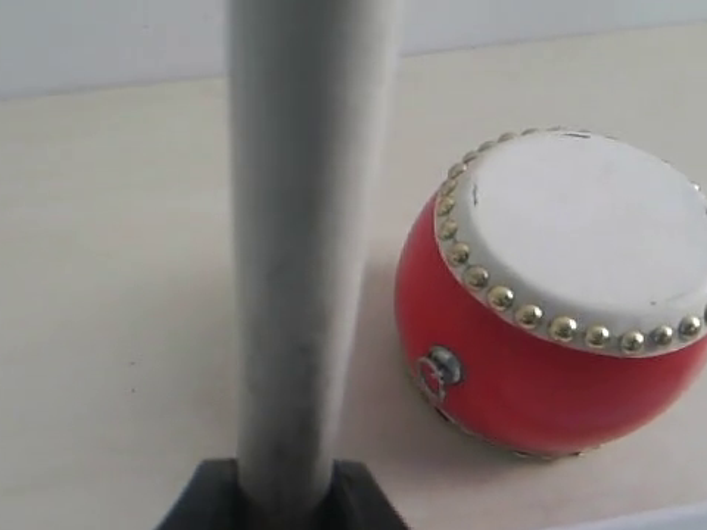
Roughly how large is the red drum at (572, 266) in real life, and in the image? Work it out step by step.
Actual size ≈ 15.2 cm
Endpoints: (493, 443), (628, 145)
Size in the image = √((628 - 493)² + (443 - 145)²) = 327 px
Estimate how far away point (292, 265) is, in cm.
7.2
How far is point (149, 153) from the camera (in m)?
0.490
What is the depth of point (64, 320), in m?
0.399
